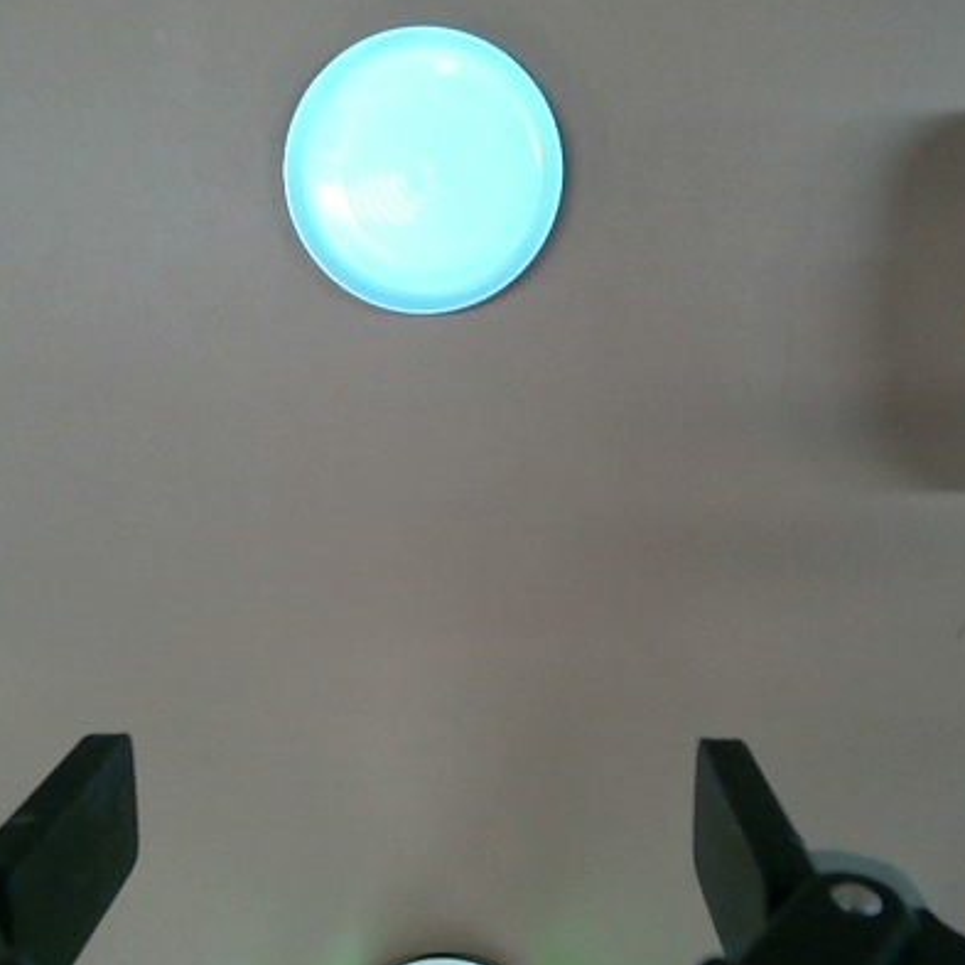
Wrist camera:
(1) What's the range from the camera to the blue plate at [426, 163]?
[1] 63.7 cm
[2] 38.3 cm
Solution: 1
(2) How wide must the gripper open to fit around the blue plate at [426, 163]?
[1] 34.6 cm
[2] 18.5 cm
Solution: 2
